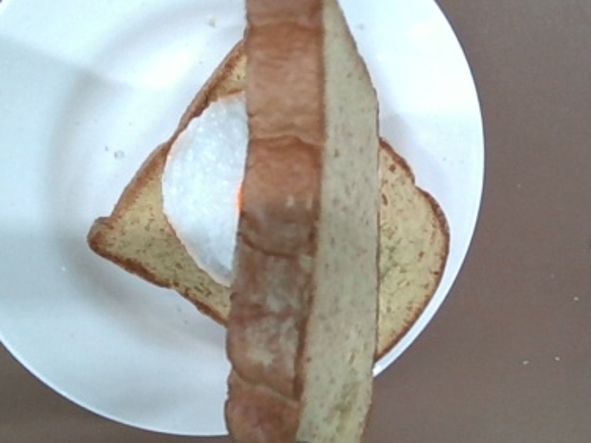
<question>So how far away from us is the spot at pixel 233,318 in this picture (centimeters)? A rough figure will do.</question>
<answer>About 14 cm.</answer>
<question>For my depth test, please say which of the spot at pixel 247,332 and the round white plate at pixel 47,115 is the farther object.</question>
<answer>The round white plate at pixel 47,115.</answer>
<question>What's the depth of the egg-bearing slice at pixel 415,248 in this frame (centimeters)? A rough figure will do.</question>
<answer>About 28 cm.</answer>
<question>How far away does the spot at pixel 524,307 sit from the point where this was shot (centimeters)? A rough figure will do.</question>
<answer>About 36 cm.</answer>
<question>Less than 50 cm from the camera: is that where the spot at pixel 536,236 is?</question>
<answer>Yep.</answer>
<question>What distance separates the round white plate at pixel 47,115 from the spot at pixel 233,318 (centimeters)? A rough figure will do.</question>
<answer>About 14 cm.</answer>
